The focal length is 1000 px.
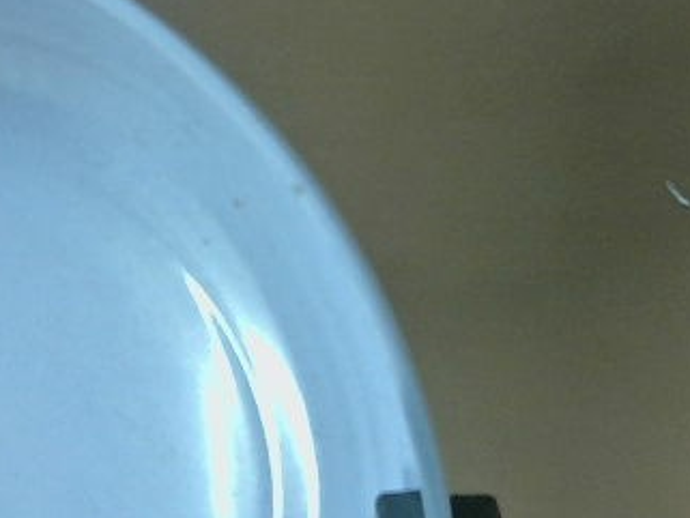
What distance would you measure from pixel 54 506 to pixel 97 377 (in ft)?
0.093

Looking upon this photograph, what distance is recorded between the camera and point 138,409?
0.190 meters

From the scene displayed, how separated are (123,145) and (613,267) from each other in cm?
15.6

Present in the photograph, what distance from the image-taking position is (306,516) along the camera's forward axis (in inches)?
7.38

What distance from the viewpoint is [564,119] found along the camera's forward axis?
269 mm

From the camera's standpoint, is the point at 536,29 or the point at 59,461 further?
the point at 536,29

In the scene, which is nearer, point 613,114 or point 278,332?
point 278,332

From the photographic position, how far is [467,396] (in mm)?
302

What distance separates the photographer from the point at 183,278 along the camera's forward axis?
0.185 metres

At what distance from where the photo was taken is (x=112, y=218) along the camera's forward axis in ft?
0.603

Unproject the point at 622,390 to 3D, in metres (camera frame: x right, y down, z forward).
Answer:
(0.081, 0.038, 0.293)

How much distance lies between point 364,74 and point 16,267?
121 millimetres

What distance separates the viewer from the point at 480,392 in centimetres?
30.0

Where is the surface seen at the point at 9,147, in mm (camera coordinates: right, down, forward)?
(-61, -20, 182)

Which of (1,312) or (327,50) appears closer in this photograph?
(1,312)

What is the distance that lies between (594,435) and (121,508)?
15.6cm

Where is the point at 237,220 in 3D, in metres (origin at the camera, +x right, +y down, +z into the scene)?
(-0.019, -0.007, 0.177)

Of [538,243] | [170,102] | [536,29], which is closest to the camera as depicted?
[170,102]

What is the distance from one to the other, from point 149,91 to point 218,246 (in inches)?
1.19

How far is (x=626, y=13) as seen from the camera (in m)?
0.257

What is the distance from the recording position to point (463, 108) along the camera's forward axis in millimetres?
273

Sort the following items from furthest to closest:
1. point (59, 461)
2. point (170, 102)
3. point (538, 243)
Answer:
point (538, 243), point (59, 461), point (170, 102)

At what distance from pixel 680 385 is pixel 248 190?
169 millimetres
